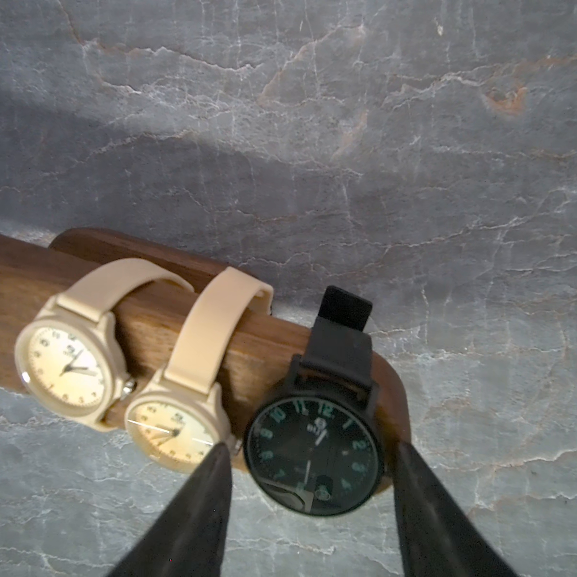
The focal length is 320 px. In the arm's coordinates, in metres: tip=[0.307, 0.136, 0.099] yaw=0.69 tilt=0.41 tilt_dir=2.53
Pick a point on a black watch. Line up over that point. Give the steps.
Black watch: pixel (316, 449)
Spot straight below the gripper: (311, 464)
Offset right in the picture ≈ 0.002 m
Offset up in the picture ≈ 0.006 m
Picture right, in the arm's axes = (cos(yaw), sin(yaw)) = (cos(0.69), sin(0.69)) = (0.771, 0.637)
Picture up, in the arm's axes = (-sin(yaw), cos(yaw)) = (-0.637, 0.771)
Move = offset right * picture right + offset up * picture up = 0.002 * (0.771, 0.637) + 0.006 * (-0.637, 0.771) = (-0.002, 0.006) m
Target = tip + move = (0.307, 0.136) + (-0.002, 0.006) = (0.305, 0.142) m
Distance to move = sqrt((-0.002)^2 + 0.006^2) = 0.006 m
Lined up before the move (within 0.02 m)? 0.006 < 0.02, so yes
